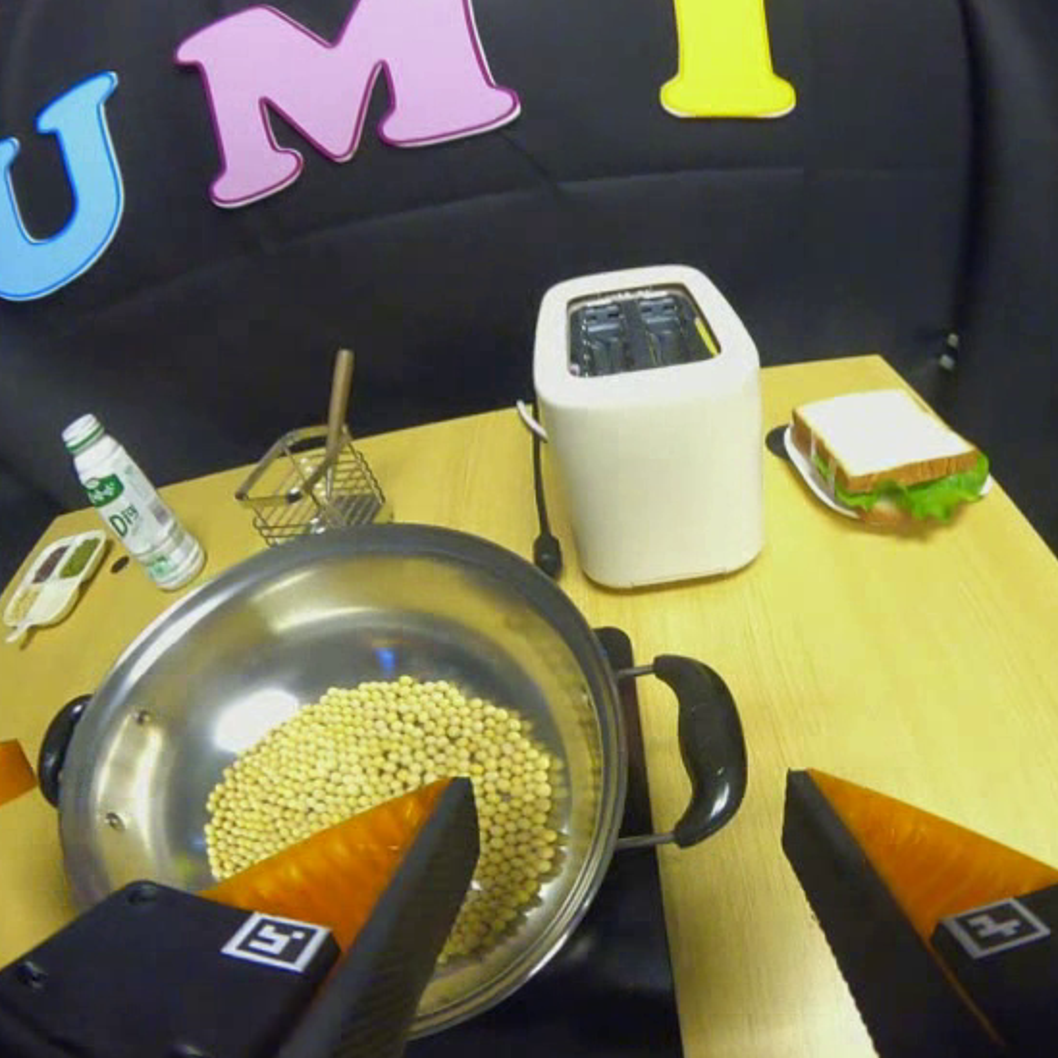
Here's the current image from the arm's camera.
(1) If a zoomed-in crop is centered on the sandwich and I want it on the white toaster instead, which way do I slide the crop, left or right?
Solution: left
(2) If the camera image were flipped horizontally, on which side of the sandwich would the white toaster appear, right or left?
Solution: right
